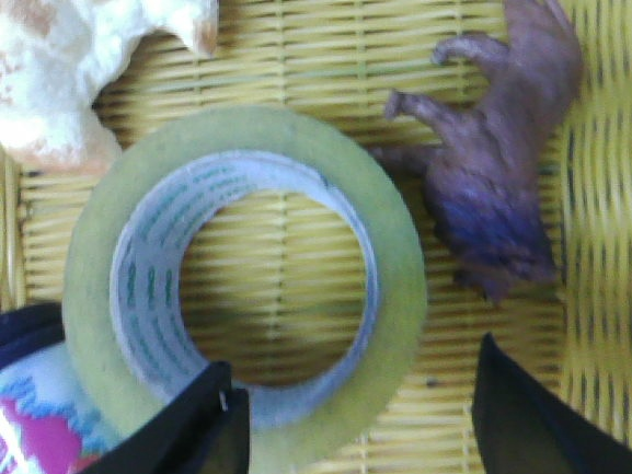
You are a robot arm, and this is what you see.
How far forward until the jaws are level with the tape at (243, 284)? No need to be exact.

~0.10 metres

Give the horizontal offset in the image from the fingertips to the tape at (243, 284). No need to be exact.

left by 0.05 metres

